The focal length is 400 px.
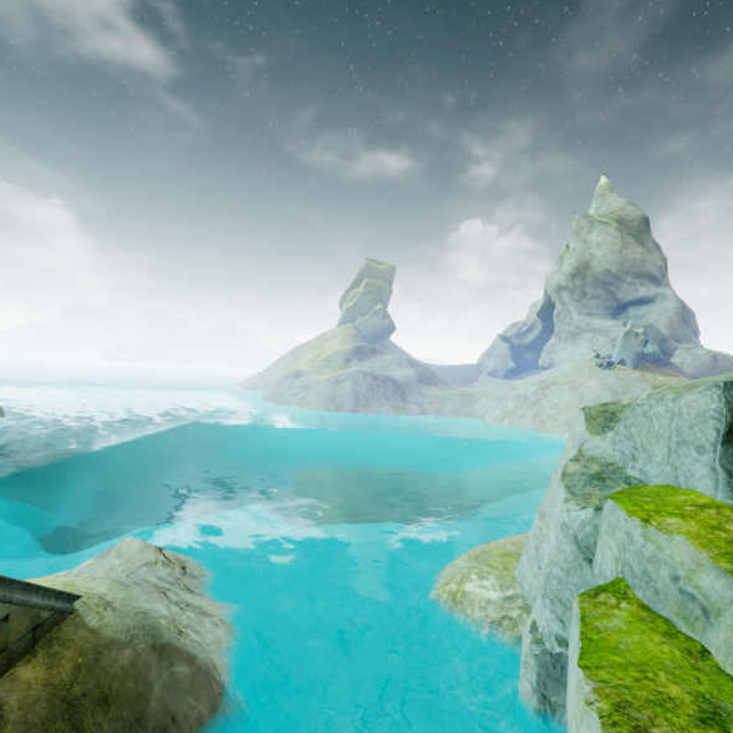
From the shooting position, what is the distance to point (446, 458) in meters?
33.5

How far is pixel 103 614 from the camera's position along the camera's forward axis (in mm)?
5123

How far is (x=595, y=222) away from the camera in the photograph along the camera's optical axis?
52.4 metres

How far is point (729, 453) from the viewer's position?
16.1 feet

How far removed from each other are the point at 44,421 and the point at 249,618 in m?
71.0

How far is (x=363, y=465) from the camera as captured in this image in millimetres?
34121

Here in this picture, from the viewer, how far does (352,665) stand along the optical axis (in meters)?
6.93

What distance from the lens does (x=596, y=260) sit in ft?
167

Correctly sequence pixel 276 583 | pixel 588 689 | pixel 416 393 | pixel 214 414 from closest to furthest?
pixel 588 689 < pixel 276 583 < pixel 416 393 < pixel 214 414

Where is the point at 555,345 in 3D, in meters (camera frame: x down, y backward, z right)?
(-2.67, -53.63, 25.58)

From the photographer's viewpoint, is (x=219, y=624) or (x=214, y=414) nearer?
(x=219, y=624)

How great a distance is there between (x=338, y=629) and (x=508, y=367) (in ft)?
209

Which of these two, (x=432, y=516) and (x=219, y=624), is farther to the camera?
(x=432, y=516)

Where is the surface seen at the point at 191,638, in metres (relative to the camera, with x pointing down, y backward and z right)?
(3.97, -5.81, -2.54)

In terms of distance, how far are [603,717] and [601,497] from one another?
353cm

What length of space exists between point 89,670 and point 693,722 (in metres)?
5.70

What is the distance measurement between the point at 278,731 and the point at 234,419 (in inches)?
1948

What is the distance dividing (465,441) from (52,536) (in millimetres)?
32129

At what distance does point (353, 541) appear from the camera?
11.4 metres

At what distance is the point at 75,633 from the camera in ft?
15.5

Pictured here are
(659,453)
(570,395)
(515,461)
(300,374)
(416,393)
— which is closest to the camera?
(659,453)

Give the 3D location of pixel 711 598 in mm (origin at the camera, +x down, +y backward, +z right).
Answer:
(2013, -3334, 2988)

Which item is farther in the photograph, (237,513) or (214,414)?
(214,414)
